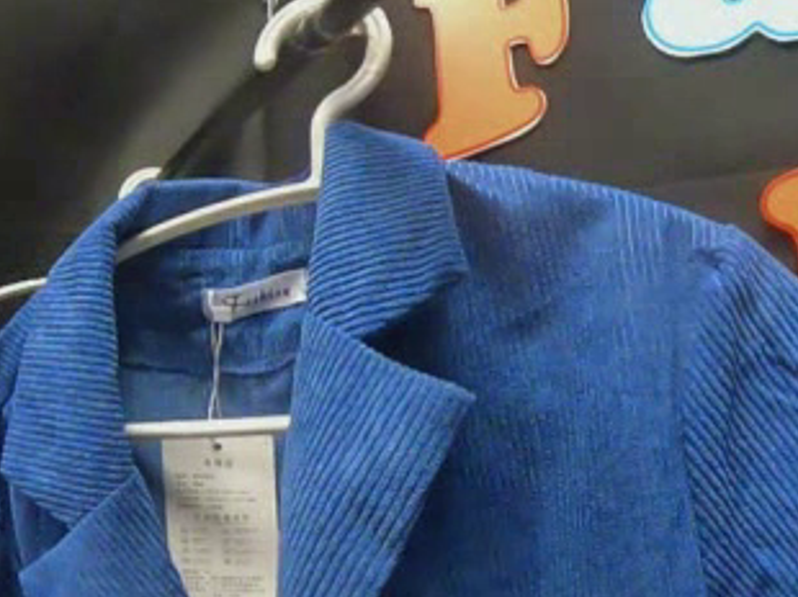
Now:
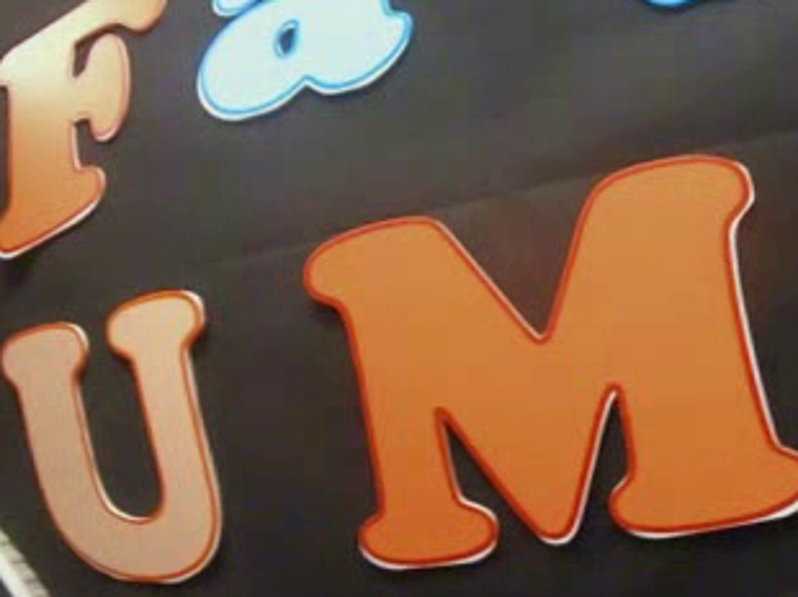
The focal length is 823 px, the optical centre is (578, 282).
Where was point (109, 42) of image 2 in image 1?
out of view
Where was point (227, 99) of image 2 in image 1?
[675, 37]
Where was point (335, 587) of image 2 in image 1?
hidden
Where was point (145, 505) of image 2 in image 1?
hidden
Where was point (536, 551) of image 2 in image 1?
out of view
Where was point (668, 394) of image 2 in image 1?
out of view
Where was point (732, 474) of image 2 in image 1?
out of view
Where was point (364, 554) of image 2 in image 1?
hidden
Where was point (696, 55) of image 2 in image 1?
out of view
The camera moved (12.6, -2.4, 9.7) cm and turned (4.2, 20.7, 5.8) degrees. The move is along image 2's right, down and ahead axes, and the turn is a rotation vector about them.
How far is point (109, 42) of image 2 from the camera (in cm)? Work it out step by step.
Same point in image 1: out of view, so can't triangulate
Estimated depth: about 82.2 cm
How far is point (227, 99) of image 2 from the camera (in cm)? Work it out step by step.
Same point in image 1: (675, 37)
Lens distortion: too large to triangulate
Estimated depth: about 76.5 cm
